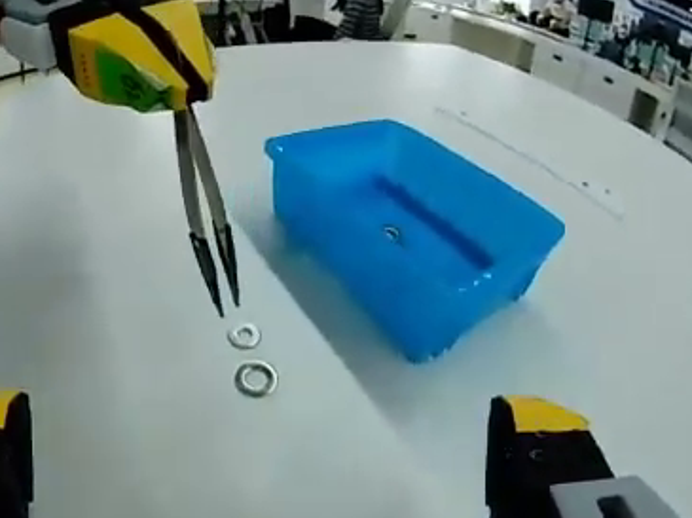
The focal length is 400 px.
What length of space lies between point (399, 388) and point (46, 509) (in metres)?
0.164

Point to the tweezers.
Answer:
[201, 203]

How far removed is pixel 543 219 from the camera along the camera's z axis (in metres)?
0.226

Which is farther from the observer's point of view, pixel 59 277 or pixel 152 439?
pixel 59 277

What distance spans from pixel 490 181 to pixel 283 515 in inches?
8.88

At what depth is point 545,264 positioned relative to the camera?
0.911 feet

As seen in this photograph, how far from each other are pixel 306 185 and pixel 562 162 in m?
0.383

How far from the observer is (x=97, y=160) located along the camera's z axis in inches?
11.95

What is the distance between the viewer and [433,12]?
111.79 inches

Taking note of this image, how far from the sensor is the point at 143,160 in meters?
0.313

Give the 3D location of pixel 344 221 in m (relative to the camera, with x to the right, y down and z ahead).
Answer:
(-0.001, -0.020, 0.208)

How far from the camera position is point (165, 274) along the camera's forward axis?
0.705 feet

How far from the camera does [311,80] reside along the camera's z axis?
0.559 meters

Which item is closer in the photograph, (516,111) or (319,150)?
(319,150)

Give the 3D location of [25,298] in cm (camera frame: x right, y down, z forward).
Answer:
(-18.1, 2.8, 17.5)

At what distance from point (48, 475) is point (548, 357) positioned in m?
0.256

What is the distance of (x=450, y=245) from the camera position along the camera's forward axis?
0.900ft
